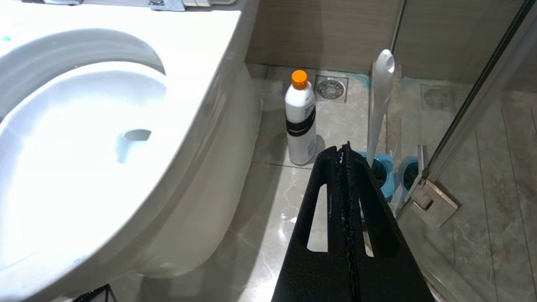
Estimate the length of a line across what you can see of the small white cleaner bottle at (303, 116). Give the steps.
Physical size ≈ 6.7 cm
Endpoints: (285, 117), (315, 116)
Apparent size = sqrt((315 - 285)^2 + (117 - 116)^2) = 30 px
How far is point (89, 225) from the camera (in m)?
0.33
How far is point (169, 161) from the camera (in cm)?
37.3
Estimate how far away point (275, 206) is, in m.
0.78
